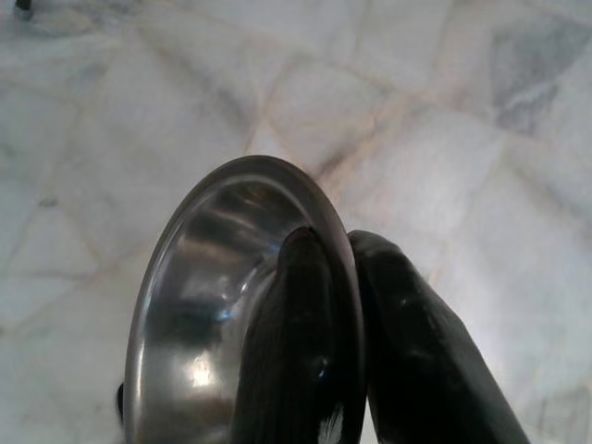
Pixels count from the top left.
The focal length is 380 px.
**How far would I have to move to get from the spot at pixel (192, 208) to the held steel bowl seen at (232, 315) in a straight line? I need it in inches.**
Around 2.0 inches, point to point.

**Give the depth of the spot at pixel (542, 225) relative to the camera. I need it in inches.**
That's 25.3 inches.

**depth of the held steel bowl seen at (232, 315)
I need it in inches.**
Looks like 6.3 inches.

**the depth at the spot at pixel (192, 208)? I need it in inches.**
I'd estimate 5.9 inches.

